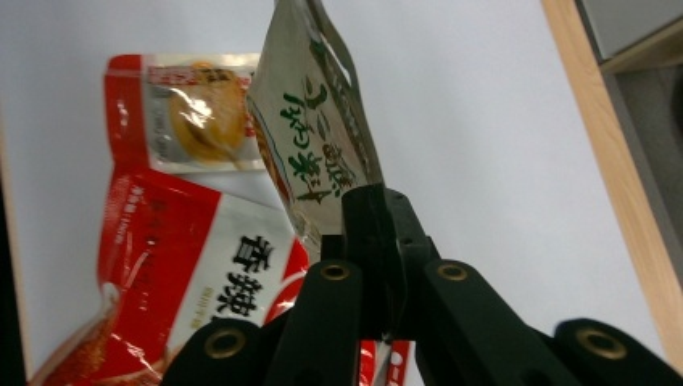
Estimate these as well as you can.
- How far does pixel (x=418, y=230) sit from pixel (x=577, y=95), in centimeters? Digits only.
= 43.3
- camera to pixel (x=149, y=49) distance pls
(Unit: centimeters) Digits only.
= 25.5
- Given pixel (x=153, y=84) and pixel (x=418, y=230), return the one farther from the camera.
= pixel (x=153, y=84)
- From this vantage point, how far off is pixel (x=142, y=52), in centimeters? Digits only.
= 25.3
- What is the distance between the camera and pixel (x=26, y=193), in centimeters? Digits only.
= 21.5
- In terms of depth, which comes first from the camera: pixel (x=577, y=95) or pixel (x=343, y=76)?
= pixel (x=343, y=76)
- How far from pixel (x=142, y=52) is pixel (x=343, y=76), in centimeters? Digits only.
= 22.4
